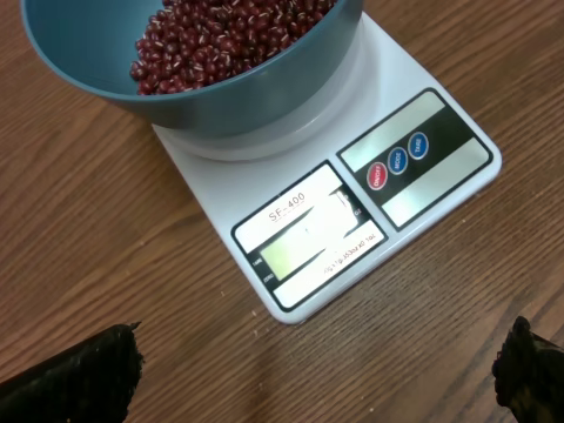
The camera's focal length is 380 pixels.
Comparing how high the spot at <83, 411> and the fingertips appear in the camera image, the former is lower.
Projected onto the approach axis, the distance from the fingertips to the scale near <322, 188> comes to 4.9in.
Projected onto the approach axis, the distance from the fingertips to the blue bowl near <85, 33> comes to 5.9in.
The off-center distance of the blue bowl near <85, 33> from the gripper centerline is 5.0in to the left.
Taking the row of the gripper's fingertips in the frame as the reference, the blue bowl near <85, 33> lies above it.
